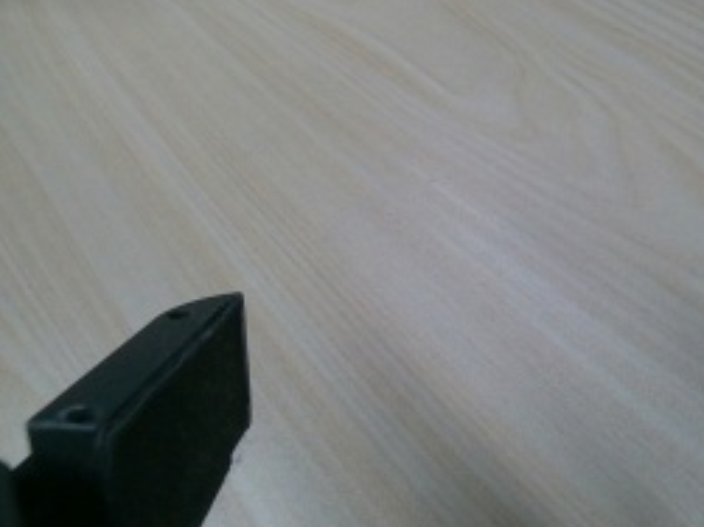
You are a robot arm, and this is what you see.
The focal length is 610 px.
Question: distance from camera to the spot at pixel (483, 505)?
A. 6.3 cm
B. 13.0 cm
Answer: B

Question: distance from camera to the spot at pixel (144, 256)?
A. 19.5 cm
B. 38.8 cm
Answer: A

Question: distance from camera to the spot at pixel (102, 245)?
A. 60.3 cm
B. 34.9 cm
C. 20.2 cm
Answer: C

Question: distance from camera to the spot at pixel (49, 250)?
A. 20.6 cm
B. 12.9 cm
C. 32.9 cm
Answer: A

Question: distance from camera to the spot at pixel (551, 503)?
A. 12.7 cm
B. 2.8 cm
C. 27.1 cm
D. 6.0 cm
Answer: A

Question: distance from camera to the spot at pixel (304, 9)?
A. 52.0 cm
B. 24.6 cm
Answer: B

